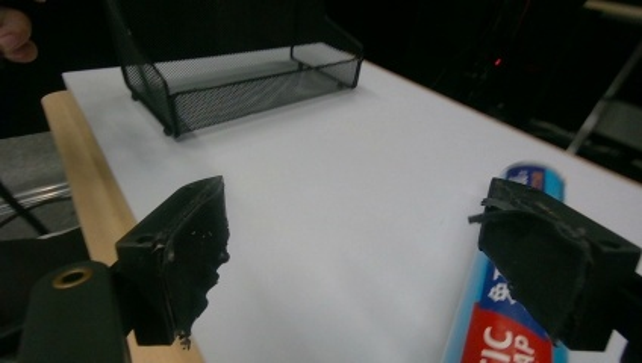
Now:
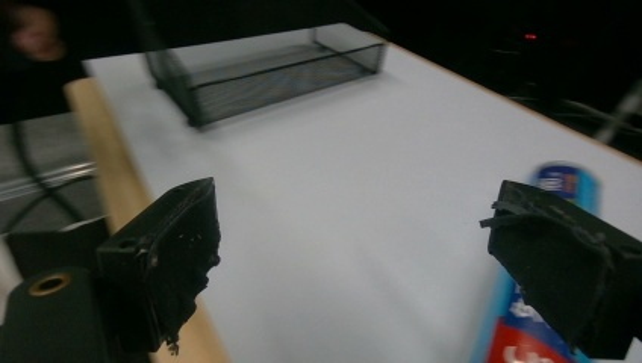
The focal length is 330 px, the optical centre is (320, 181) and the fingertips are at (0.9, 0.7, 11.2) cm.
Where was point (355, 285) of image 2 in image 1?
[335, 284]
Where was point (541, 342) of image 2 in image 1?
[515, 321]
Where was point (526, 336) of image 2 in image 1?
[501, 317]
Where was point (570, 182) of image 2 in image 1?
[536, 180]
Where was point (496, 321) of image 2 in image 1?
[473, 307]
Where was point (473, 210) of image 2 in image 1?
[449, 212]
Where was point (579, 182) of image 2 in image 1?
[545, 181]
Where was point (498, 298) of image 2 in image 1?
[475, 288]
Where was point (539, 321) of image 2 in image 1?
[517, 305]
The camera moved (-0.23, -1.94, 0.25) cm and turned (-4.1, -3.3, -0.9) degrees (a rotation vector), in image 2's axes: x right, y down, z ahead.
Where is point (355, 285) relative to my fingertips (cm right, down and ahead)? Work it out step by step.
Match in image 1: (335, 284)
Lens distortion: small
Without the rotation = (335, 284) rotated by (4.1, 3.3, 0.9) degrees = (352, 259)
Shift in y = 259 - 285 = -26 px
Pixels from centre = 259 - 181 = 78 px
Depth = (focal length * move down - pixels from centre * move ahead) / shift = (330 * (-1.94) - 78 * 0.25) / (-26) = (-640.2 - 19.5) / (-26) = -659.7 / (-26) = 25.4 cm
Right of the camera = (x - centre x) * depth / focal length = (355 - 320) * 25.4 / 330 = 2.7 cm
Down from the camera = (y - centre y) * depth / focal length = (285 - 181) * 25.4 / 330 = 8.0 cm
From the fingertips = (right, down, depth) - fingertips = (2.7, 8.0, 25.4) - (0.9, 0.7, 11.2) = (1.8, 7.3, 14.2) cm
Would closing now pinch that exact spot? no
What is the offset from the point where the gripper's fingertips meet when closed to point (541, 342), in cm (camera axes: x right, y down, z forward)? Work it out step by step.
Match in image 1: (515, 321)
Lens distortion: small
Without the rotation = (515, 321) rotated by (4.1, 3.3, 0.9) degrees = (533, 302)
Shift in y = 302 - 342 = -40 px
Pixels from centre = 302 - 181 = 121 px
Depth = (focal length * move down - pixels from centre * move ahead) / shift = (330 * (-1.94) - 121 * 0.25) / (-40) = (-640.2 - 30.25) / (-40) = -670.45 / (-40) = 16.8 cm
Right of the camera ~ 11.4 cm
Down from the camera ~ 8.3 cm
From the fingertips = (right, down, depth) - fingertips = (11.4, 8.3, 16.8) - (0.9, 0.7, 11.2) = (10.5, 7.6, 5.6) cm
Would closing now pinch that exact spot? no
